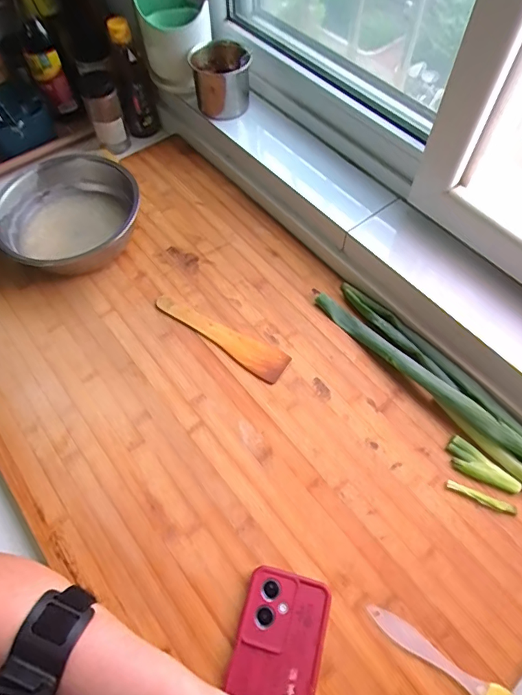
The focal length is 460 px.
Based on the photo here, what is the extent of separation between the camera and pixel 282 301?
620mm

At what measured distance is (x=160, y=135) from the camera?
2.520ft

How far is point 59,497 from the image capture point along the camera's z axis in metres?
0.499

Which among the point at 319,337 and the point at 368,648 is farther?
the point at 319,337

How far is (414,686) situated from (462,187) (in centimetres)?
53.3

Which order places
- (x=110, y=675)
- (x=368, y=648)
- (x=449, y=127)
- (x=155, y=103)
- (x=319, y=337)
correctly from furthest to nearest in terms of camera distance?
(x=155, y=103)
(x=319, y=337)
(x=449, y=127)
(x=368, y=648)
(x=110, y=675)

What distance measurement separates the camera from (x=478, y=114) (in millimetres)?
475

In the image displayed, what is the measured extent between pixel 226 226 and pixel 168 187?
11.3 cm

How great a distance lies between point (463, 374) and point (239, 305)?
29.8 cm

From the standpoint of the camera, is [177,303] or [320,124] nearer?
[177,303]

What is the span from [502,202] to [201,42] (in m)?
0.493

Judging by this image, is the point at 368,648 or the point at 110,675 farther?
the point at 368,648

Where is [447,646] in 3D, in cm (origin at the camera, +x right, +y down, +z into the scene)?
(17.3, 27.8, 42.3)

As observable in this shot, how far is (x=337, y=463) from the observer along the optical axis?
1.680 ft

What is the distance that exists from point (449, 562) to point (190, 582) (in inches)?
10.29

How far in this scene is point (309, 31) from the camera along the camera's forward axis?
2.673ft

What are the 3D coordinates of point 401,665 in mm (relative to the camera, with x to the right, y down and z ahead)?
(129, 291, 417)

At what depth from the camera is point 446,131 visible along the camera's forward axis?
506 millimetres

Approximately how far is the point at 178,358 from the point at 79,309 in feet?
0.521

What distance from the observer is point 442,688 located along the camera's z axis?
406mm

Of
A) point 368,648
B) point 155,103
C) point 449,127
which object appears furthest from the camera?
point 155,103

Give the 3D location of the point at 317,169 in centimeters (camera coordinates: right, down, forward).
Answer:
(11.2, -35.6, 91.0)

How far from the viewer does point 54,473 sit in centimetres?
51.1
